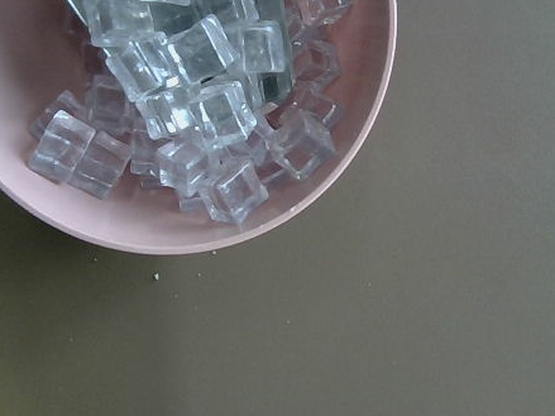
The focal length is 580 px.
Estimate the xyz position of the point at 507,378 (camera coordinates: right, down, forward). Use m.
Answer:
(0.144, 0.106, 0.370)

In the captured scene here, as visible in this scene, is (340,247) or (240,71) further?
(340,247)

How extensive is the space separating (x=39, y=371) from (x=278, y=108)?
0.729 ft

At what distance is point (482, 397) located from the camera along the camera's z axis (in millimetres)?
371

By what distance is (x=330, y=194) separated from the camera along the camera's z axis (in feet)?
1.162

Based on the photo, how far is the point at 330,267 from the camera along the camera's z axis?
1.180 feet

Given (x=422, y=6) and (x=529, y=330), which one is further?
(x=529, y=330)

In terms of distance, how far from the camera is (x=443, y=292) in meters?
0.363

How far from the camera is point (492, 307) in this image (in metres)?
0.365

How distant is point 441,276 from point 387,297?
36 millimetres

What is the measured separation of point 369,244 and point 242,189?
0.116 metres

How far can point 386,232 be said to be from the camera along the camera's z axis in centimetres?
35.8

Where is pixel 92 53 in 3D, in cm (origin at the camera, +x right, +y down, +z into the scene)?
(-10.0, -8.4, 31.4)

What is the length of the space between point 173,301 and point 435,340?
16.3cm

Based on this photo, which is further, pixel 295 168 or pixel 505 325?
pixel 505 325

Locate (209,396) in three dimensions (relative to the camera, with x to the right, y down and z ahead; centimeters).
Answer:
(-4.2, 11.6, 36.7)

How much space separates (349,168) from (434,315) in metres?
0.105

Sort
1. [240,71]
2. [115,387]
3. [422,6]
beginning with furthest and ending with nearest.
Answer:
[115,387] > [422,6] > [240,71]

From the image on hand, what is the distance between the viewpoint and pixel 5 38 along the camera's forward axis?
28.8 centimetres

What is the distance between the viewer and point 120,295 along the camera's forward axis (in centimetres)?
35.9

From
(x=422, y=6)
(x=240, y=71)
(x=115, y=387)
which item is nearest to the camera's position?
(x=240, y=71)

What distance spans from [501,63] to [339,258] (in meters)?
0.153

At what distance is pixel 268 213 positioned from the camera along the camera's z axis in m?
0.266
